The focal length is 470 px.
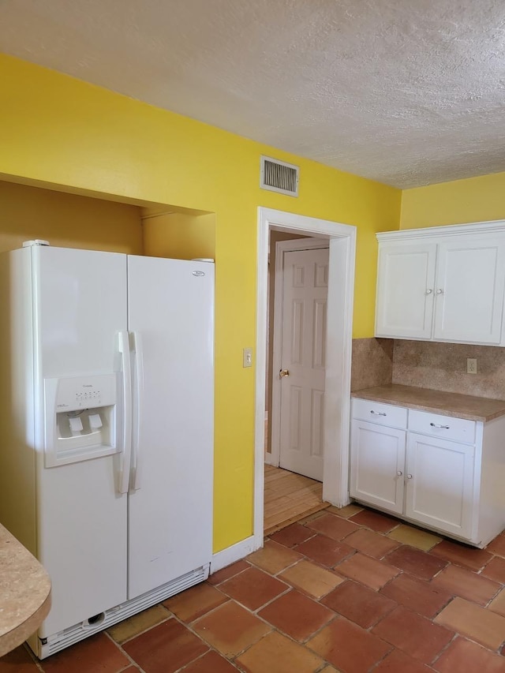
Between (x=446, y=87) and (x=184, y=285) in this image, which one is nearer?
(x=446, y=87)

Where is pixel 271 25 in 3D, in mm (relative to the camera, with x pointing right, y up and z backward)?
(64, 1030, -1566)

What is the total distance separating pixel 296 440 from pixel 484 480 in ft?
5.60

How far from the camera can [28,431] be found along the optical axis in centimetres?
202

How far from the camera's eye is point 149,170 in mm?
2305

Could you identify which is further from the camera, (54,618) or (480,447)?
(480,447)

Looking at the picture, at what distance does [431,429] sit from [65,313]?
7.82 ft

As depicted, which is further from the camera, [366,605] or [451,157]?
[451,157]

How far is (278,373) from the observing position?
4391 millimetres

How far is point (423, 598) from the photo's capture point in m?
2.54

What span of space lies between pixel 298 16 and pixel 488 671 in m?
2.67

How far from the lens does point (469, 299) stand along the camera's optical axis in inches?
125

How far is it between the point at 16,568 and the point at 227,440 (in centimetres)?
161

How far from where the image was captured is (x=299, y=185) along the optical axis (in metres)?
3.03

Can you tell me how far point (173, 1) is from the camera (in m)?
1.45

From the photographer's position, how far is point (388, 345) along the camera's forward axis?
392cm

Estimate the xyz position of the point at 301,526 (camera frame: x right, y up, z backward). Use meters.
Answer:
(0.34, -1.33, -3.31)

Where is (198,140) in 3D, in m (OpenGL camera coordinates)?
(-0.28, 1.03, -2.48)

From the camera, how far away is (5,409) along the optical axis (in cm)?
221

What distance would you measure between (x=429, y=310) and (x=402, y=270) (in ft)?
1.25

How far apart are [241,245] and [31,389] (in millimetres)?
1372

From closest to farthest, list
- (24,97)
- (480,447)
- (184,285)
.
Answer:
1. (24,97)
2. (184,285)
3. (480,447)

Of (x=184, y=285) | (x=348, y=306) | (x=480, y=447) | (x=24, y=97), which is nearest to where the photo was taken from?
(x=24, y=97)
